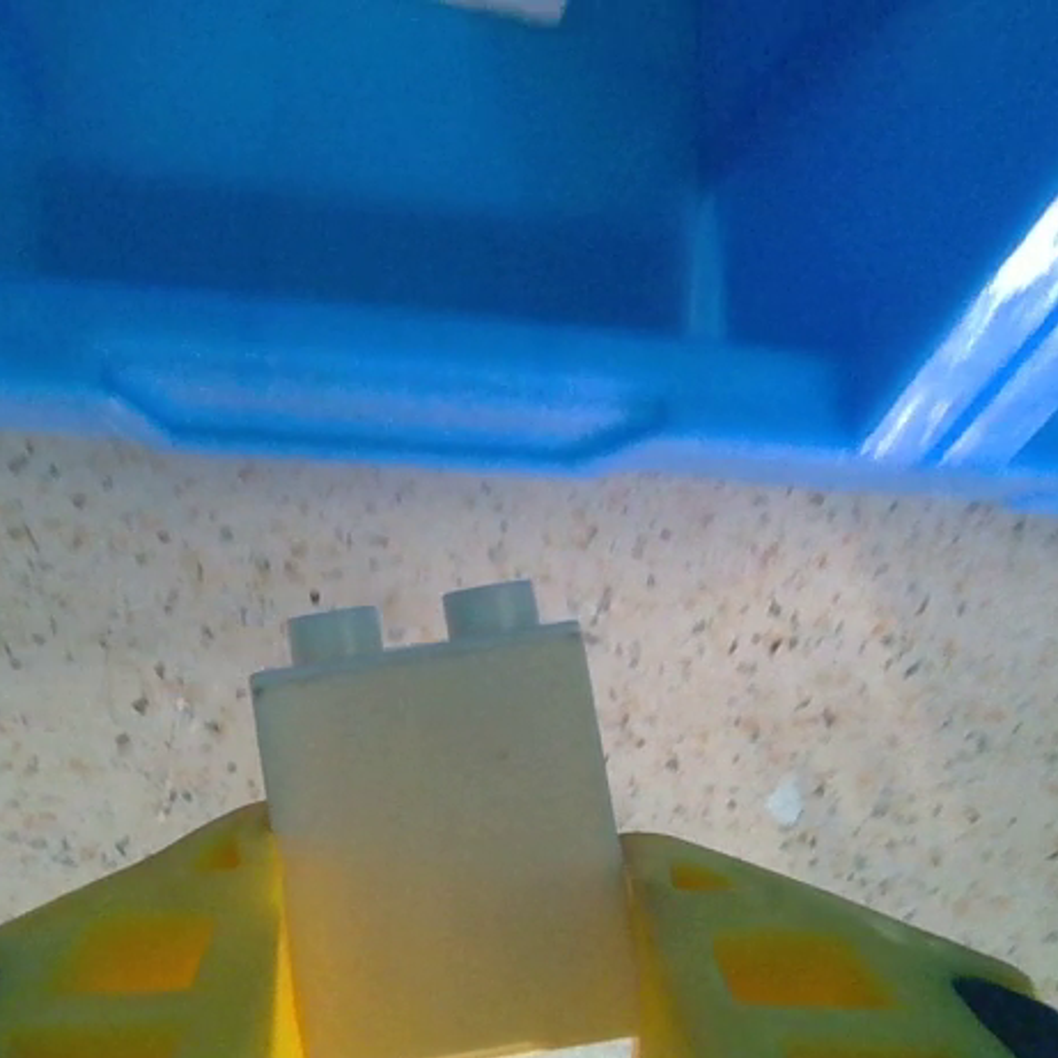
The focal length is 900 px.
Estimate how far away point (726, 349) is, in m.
0.125
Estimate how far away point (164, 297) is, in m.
0.112
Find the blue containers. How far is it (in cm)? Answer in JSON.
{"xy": [391, 391], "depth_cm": 11.7}
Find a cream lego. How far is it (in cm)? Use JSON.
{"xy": [437, 829], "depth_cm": 8.4}
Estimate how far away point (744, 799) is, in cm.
18.0
